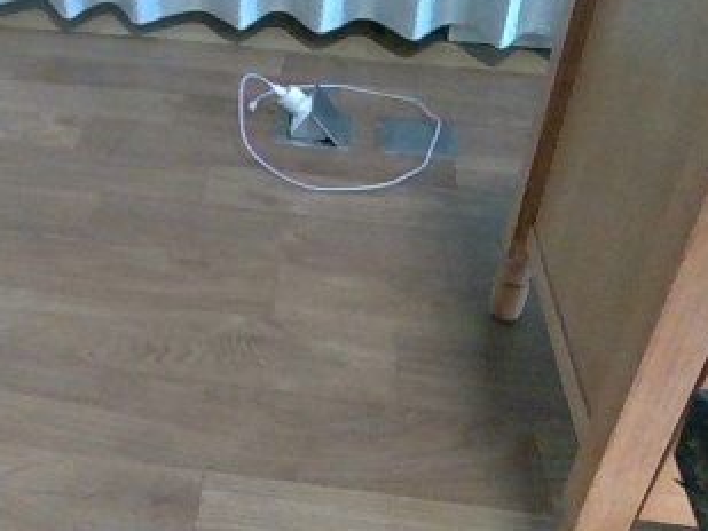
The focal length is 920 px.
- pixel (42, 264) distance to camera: 1038 millimetres
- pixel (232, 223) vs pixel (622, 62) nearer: Pixel (622, 62)
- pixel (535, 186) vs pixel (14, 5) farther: Pixel (14, 5)
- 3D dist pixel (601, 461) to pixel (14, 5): 1462 millimetres
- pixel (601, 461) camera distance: 656 millimetres
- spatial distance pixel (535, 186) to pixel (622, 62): 254 millimetres
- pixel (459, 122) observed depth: 1493 millimetres
